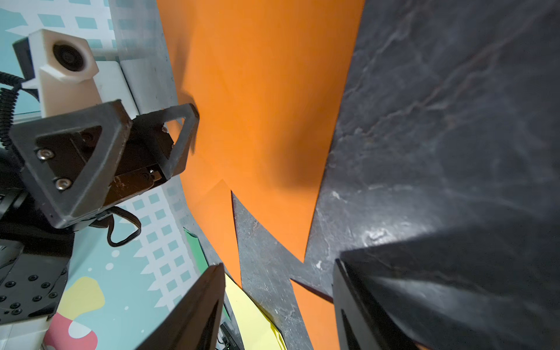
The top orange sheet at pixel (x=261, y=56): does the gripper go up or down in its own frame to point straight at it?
up

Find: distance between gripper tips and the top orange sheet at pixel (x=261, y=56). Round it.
about 4 inches

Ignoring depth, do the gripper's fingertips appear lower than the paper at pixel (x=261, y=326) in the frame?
no

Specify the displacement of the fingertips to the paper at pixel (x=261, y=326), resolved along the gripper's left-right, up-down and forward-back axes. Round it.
1 inch left, 7 inches down, 3 inches forward

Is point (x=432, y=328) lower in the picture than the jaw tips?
yes

